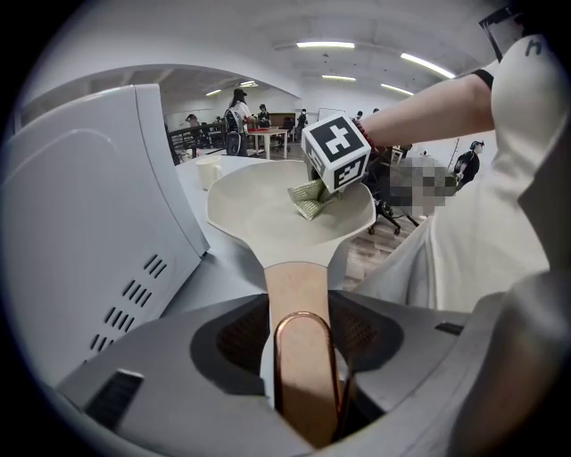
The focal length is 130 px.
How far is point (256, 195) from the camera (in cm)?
33.6
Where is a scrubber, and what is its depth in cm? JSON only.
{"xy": [309, 196], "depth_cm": 30.4}
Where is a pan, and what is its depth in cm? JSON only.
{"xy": [253, 206], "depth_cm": 32.6}
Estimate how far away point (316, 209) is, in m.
0.308
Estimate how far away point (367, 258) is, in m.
1.349
